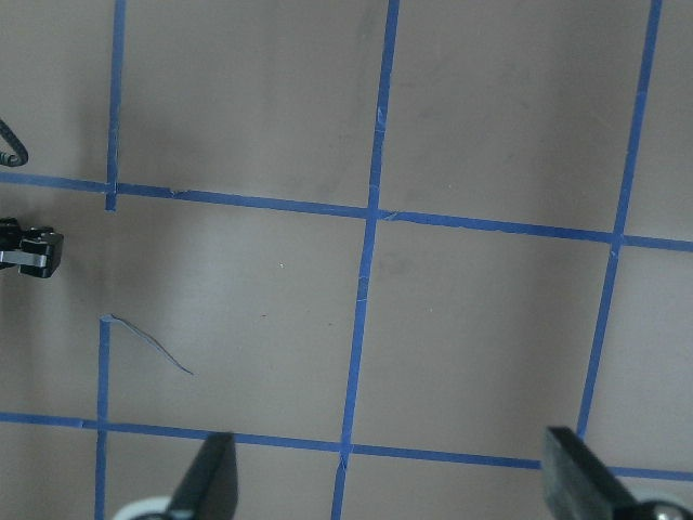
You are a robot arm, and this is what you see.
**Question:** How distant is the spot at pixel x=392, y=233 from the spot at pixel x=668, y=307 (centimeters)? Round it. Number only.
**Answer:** 28

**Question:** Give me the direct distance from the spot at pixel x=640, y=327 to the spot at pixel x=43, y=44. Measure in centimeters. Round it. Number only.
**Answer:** 62

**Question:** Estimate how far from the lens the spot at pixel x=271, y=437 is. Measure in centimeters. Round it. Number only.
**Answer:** 51

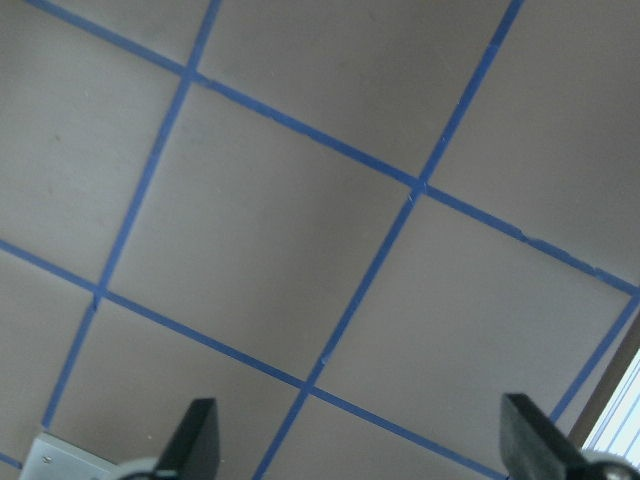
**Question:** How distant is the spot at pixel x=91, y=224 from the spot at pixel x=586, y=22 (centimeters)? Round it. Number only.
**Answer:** 48

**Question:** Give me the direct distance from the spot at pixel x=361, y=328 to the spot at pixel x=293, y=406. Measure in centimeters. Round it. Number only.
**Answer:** 11

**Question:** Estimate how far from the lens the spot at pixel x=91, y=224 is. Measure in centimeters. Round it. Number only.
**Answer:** 45

